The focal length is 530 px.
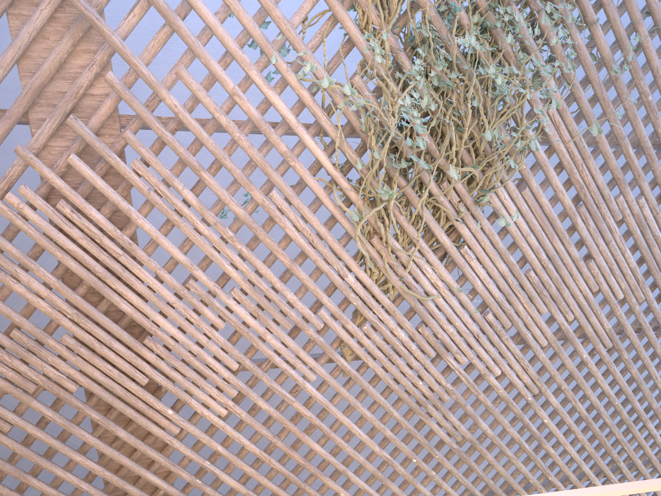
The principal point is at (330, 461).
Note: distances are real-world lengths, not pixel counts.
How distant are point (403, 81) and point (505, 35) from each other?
35 cm

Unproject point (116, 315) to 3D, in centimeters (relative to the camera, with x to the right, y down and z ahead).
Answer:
(-72, -49, 179)

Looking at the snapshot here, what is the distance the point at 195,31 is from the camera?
105 inches

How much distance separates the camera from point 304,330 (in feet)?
6.35

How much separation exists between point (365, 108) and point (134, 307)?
1015 mm

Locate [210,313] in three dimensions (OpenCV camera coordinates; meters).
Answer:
(-0.41, -0.50, 1.80)

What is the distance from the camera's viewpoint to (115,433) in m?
1.85

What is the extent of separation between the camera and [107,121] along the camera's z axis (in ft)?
5.18

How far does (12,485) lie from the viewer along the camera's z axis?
336 cm

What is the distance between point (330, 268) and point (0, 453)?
2.53m

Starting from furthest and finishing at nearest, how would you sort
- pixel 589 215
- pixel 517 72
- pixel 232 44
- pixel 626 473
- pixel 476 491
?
pixel 626 473 > pixel 476 491 > pixel 589 215 > pixel 517 72 > pixel 232 44

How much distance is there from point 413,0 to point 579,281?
1.20m

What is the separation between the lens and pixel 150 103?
5.16 feet

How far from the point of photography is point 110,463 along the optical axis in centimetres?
197

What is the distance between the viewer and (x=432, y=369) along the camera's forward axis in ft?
7.14

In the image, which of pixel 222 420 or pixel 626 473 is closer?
pixel 222 420

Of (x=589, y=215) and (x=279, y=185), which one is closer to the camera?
(x=279, y=185)

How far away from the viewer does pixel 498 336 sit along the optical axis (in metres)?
2.25

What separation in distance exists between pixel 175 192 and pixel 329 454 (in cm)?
185

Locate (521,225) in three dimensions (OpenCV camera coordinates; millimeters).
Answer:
(742, -917, 2066)

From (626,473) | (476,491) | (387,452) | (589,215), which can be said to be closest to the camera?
(589,215)

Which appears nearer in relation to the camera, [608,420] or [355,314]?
[355,314]

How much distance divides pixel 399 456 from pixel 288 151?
2509 millimetres
